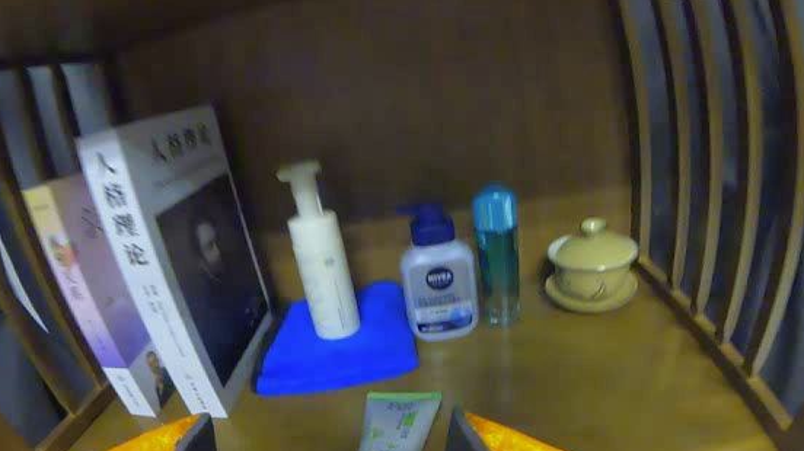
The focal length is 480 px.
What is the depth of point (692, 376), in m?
0.267
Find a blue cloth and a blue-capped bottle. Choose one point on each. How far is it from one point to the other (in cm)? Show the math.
Blue cloth: pixel (309, 362), depth: about 37.4 cm
Blue-capped bottle: pixel (497, 220), depth: about 36.3 cm
Offset in the image plane: about 20.0 cm
Depth offset = 37.4 - 36.3 = 1.1 cm
Distance = sqrt(offset in the image plane^2 + depth offset^2) = sqrt(20.0^2 + 1.1^2) = 20.0 cm
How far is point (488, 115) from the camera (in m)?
0.426
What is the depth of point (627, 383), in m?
0.289
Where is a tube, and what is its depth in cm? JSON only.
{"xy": [401, 413], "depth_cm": 31.0}
